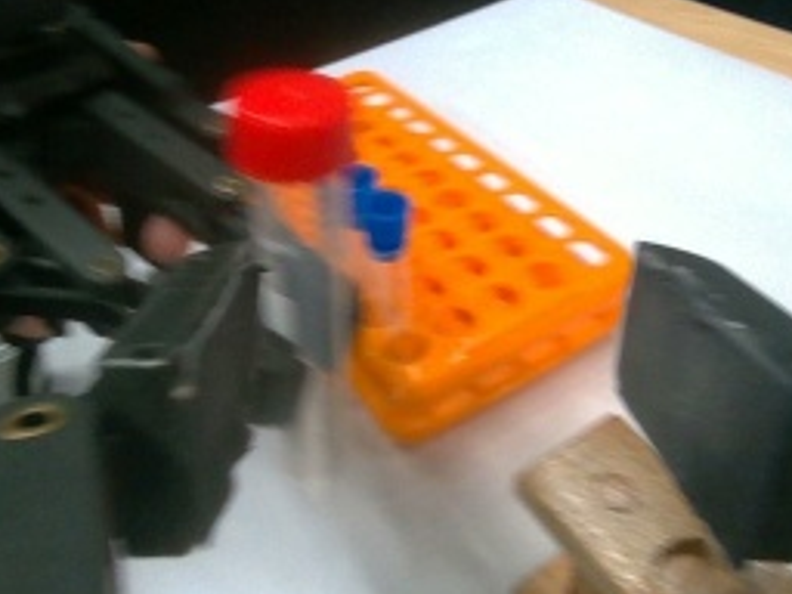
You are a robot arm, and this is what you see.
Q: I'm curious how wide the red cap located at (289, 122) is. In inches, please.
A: 0.7in
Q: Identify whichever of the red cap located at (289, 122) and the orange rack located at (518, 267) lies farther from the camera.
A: the orange rack
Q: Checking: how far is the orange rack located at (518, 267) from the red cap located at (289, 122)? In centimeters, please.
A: 19.6cm
